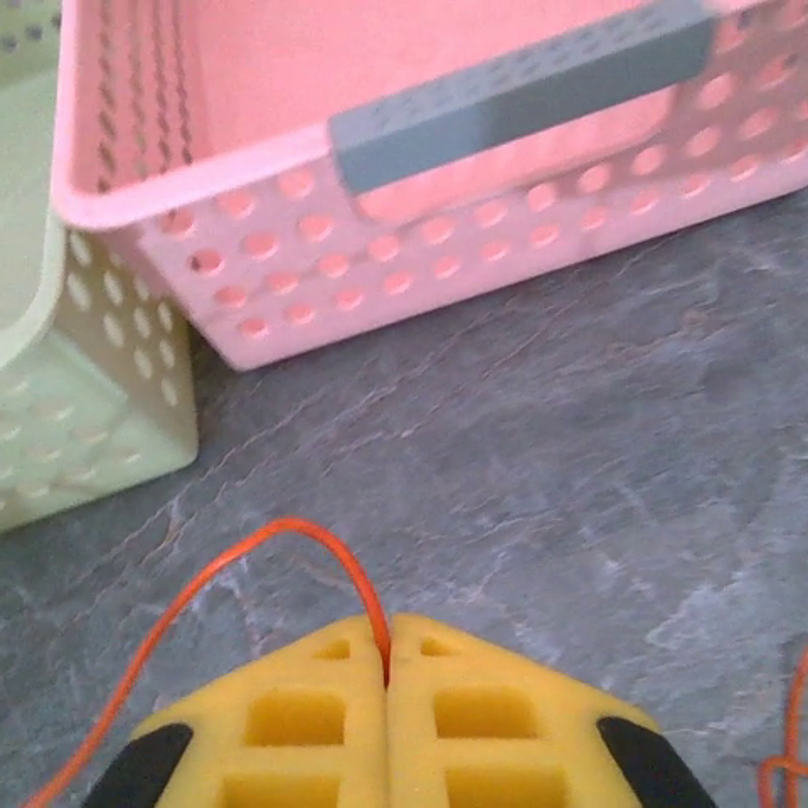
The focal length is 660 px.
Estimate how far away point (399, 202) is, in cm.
16.5
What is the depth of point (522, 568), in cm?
16.9
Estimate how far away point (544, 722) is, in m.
0.064
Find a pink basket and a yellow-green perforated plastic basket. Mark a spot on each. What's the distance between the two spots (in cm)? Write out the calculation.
Pink basket: at (322, 172), depth ≈ 14.1 cm
Yellow-green perforated plastic basket: at (19, 386), depth ≈ 14.7 cm
Difference across the image ≈ 8.3 cm
Depth difference = 14.7 − 14.1 = 0.6 cm
Straight-line distance = √(difference across the image² + depth difference²) = √(8.3² + 0.6²) = 8.3 cm
